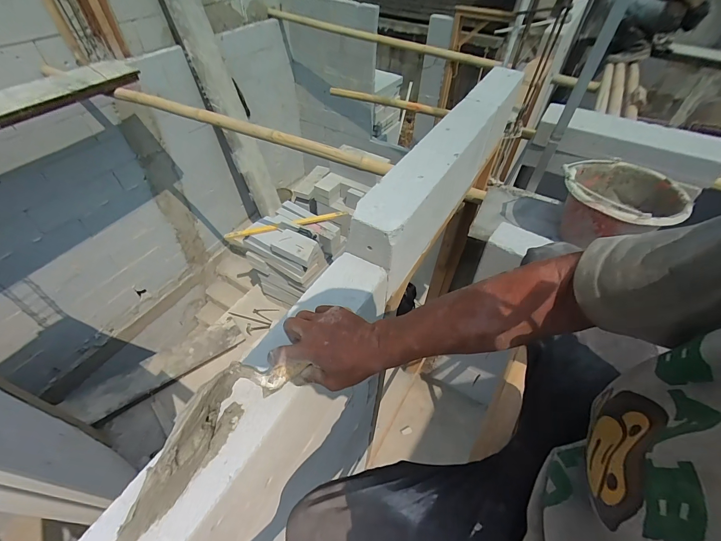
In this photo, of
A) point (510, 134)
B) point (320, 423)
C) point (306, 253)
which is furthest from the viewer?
point (306, 253)

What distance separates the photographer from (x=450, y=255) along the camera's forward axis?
1.636m

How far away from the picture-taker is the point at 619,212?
839 mm

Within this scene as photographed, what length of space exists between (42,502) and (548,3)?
3.403m

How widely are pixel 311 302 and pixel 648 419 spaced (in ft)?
1.402

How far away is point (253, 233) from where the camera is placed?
2679 millimetres

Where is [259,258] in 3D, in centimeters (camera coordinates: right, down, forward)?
(-87.6, -10.2, 285.4)

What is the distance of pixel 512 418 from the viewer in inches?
29.81

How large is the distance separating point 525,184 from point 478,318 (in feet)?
4.217

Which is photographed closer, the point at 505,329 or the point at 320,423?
the point at 505,329

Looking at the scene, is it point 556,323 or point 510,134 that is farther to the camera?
point 510,134

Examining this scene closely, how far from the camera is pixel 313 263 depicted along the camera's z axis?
2.575 meters

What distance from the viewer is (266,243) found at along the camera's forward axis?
2.608 meters

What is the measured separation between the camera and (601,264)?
0.950 ft

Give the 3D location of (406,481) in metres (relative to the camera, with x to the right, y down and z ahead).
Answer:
(0.064, 0.297, 0.463)

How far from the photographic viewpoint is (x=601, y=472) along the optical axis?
269mm

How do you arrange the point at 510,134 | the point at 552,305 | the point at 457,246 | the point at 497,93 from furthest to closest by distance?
the point at 457,246 > the point at 510,134 > the point at 497,93 > the point at 552,305

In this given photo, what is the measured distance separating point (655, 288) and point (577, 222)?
855mm

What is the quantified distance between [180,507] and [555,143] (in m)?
1.483

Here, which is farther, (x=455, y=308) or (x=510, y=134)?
(x=510, y=134)

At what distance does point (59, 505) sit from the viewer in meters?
1.108

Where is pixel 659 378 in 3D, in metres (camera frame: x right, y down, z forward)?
(0.223, 0.080, 0.246)

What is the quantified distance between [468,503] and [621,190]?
103.0 centimetres
